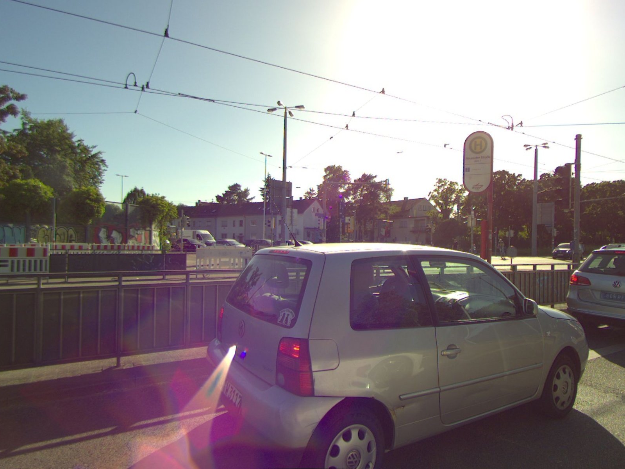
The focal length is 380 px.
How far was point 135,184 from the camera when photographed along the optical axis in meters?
35.2

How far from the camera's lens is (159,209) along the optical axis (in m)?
28.0

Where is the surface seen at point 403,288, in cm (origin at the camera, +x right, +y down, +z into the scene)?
(69, 39, 290)

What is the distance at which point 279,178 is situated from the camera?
32.5 metres

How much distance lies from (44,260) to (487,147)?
12.3 meters

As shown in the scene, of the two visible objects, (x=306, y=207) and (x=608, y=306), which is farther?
(x=306, y=207)

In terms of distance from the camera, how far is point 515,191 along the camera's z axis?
61267 mm

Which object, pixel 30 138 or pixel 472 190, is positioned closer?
pixel 472 190

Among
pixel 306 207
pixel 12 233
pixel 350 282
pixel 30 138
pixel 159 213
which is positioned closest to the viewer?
pixel 350 282

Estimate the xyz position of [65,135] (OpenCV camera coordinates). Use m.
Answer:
(-27.36, -10.49, 42.51)

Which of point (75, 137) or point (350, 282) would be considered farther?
point (75, 137)

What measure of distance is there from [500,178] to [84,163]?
61655 mm

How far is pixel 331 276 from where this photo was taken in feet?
7.52

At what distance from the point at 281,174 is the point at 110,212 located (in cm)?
1945

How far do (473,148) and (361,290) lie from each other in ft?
17.9

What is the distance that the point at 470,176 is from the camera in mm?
7625

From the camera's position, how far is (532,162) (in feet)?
153

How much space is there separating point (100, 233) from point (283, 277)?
2383cm

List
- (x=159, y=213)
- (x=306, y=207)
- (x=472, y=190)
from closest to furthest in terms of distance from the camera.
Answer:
(x=472, y=190) → (x=159, y=213) → (x=306, y=207)

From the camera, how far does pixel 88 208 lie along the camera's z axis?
2177 centimetres

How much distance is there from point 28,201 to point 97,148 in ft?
98.9

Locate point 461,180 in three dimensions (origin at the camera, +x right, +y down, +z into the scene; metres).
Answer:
(2.98, -1.04, 7.71)

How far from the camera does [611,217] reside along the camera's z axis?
68.0 metres
